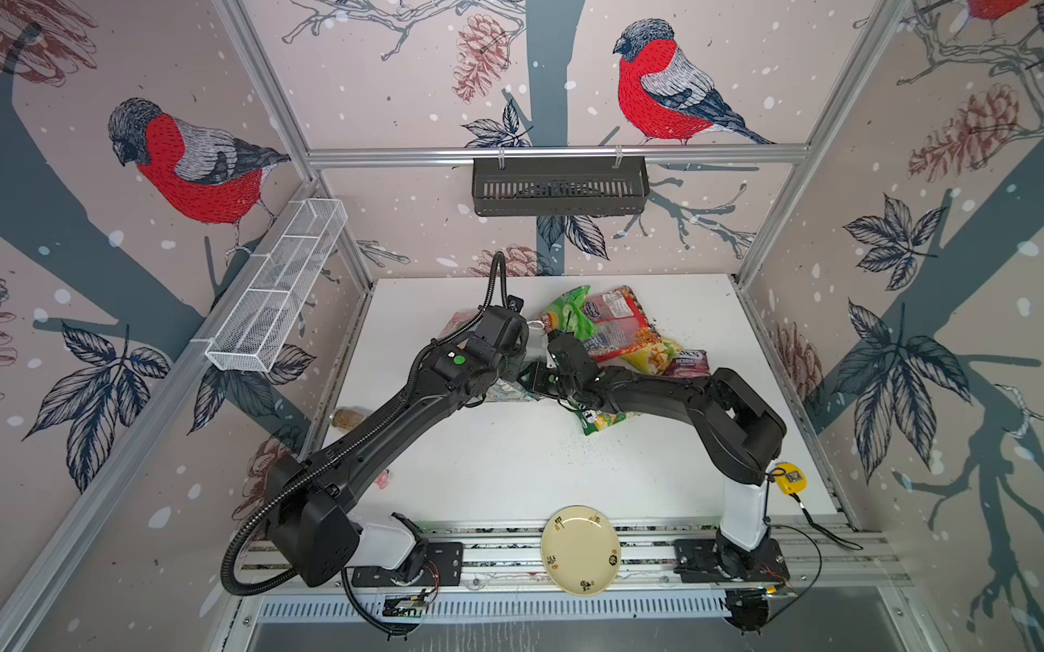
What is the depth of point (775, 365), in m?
1.089
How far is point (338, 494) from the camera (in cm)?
41.2
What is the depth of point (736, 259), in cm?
122.8
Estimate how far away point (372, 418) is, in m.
0.475
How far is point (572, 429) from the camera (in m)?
0.925
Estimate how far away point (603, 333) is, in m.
1.026
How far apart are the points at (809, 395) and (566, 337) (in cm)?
66.9
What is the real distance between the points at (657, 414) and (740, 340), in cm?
61.4
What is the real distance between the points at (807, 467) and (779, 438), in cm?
47.5
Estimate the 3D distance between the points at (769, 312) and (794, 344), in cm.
13.9
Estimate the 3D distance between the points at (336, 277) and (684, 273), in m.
1.055
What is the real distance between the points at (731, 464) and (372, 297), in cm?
105.3
